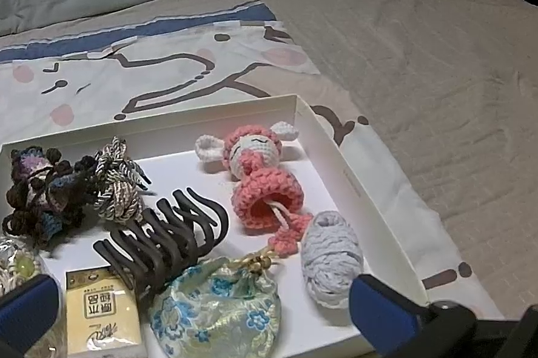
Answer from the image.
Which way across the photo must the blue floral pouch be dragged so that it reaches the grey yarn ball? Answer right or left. right
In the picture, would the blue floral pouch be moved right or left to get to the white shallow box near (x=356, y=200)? right
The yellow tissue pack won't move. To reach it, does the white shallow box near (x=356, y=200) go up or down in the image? down
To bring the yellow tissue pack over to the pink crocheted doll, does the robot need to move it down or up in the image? up
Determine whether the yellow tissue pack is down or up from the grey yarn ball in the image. down
